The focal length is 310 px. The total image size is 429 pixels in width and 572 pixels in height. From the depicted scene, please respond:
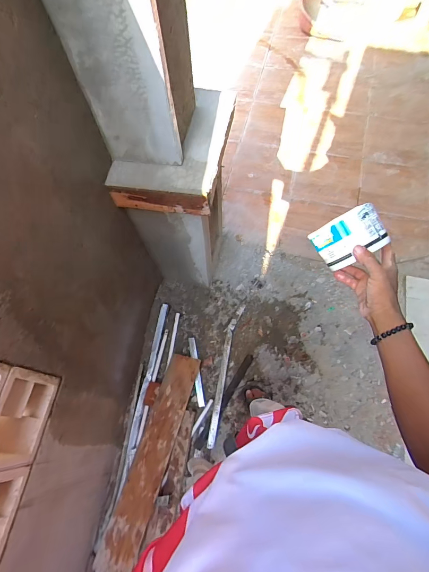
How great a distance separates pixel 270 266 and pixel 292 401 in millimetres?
635

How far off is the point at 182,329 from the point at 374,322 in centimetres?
99.0

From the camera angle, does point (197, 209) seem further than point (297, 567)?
Yes

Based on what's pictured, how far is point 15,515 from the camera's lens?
67.6cm

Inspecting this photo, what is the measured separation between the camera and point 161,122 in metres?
0.755

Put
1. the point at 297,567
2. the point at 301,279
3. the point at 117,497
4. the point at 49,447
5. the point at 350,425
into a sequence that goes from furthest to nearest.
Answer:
1. the point at 301,279
2. the point at 350,425
3. the point at 117,497
4. the point at 49,447
5. the point at 297,567

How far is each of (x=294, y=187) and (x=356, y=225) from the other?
1337mm

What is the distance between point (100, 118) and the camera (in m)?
0.776

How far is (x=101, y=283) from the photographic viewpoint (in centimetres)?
93.4

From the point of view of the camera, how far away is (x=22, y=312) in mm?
628

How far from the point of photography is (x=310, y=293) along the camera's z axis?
1.457m

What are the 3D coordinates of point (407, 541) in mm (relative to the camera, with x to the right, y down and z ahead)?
(123, 163, 197)

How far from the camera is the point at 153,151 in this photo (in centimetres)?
84.1

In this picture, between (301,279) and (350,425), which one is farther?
(301,279)

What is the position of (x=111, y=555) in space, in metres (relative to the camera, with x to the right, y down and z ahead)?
(-0.334, 0.877, 1.001)

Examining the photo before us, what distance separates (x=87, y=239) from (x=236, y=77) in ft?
5.972

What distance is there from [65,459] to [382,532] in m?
0.892

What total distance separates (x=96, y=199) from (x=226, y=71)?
177.2 cm

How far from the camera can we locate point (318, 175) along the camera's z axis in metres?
1.722

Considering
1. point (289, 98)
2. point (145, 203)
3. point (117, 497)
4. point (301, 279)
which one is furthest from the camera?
point (289, 98)

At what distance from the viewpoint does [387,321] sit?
452mm

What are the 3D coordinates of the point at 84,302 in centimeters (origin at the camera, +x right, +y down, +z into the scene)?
(-36.2, 4.5, 85.7)

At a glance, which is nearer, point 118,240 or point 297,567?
point 297,567
